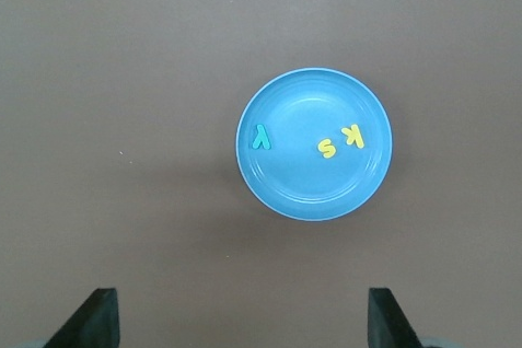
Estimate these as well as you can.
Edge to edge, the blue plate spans 19.5 centimetres.
